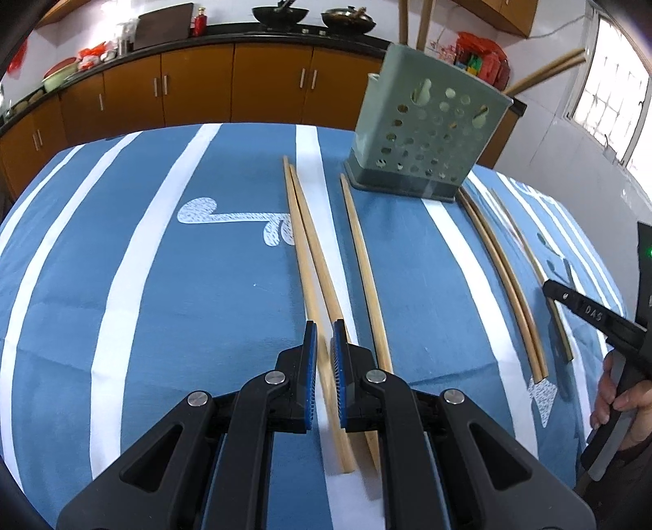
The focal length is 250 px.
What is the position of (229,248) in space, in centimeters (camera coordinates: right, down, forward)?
(-6.5, -1.2, 16.2)

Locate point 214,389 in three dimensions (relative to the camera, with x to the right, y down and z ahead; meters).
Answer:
(-0.055, 0.062, 0.105)

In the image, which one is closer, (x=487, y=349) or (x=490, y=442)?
(x=490, y=442)

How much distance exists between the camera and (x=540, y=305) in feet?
0.614

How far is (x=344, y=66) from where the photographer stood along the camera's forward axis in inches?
38.10

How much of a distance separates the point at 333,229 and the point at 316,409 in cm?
12.9

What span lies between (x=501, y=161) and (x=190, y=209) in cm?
215.6

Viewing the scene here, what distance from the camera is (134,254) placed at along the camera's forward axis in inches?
5.60

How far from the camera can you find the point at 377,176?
22.7 centimetres

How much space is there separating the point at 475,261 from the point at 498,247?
0.050 m

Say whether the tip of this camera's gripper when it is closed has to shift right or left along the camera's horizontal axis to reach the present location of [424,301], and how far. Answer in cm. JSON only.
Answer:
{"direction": "right", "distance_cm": 6.9}

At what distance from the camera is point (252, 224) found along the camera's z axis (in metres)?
0.180

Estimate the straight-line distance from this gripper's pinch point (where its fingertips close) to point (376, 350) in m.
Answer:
0.032

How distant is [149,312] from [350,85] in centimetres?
136.1

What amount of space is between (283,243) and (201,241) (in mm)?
59

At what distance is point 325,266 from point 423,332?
77 millimetres

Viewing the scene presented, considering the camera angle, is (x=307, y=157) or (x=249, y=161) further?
(x=307, y=157)

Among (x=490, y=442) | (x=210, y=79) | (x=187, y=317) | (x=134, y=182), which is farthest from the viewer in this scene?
(x=210, y=79)

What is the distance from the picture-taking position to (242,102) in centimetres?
103.3

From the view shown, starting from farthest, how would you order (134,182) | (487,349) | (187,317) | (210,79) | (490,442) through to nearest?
(210,79) → (134,182) → (487,349) → (187,317) → (490,442)

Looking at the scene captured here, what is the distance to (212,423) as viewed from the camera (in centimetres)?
5.6

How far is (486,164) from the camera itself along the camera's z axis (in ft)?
5.177

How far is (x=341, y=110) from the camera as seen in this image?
117.5 centimetres

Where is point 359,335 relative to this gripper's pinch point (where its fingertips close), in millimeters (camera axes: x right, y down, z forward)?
(20, 6, 10)

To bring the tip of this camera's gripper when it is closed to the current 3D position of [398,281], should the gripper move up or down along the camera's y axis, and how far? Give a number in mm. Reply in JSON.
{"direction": "up", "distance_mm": 24}

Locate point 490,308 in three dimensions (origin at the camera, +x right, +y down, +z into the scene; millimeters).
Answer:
(135, 35, 172)
